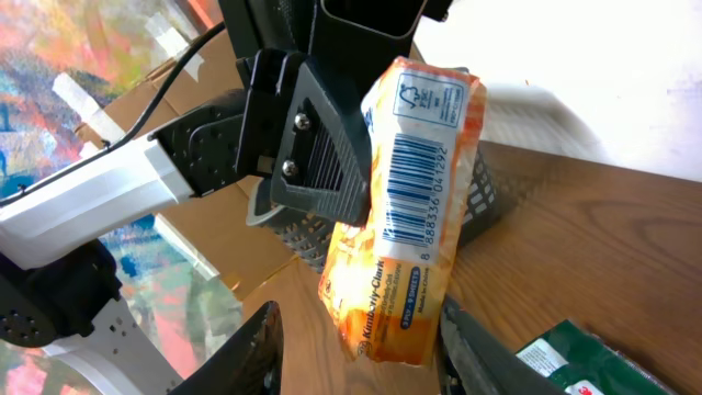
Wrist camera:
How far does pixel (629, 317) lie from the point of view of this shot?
Approx. 406 mm.

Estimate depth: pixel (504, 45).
Approx. 685 mm.

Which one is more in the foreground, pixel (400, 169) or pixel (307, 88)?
Pixel (400, 169).

